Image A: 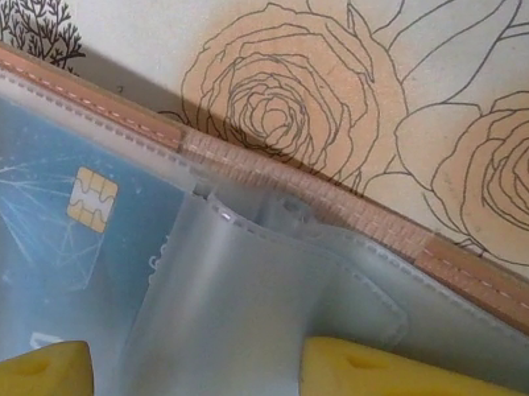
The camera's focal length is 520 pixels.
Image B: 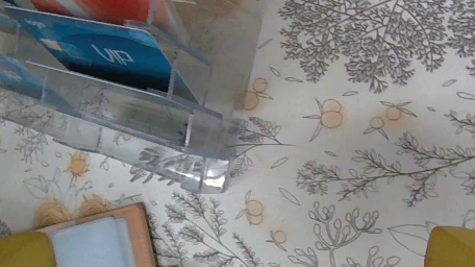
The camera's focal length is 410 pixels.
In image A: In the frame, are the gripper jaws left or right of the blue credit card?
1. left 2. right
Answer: 2
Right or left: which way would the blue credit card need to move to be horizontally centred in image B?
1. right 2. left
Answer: 1
